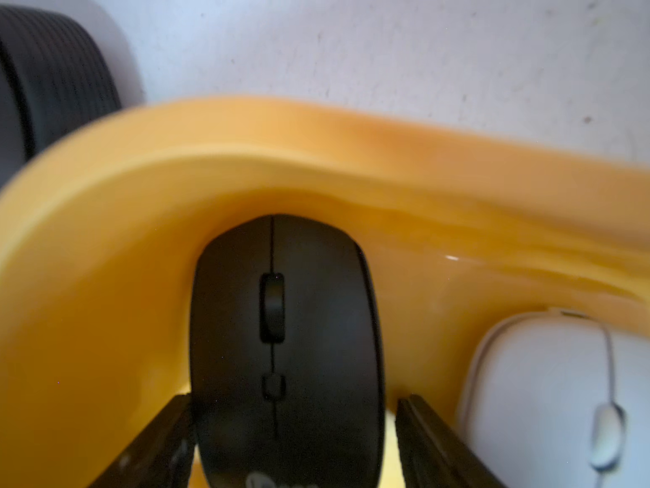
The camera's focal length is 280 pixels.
- Teleop question: on the wrist feed, do I drive up or down to aim at the black mouse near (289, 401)?
- Up.
- How far does the black mouse sit to either side of the jaws?
- Left 0.4cm.
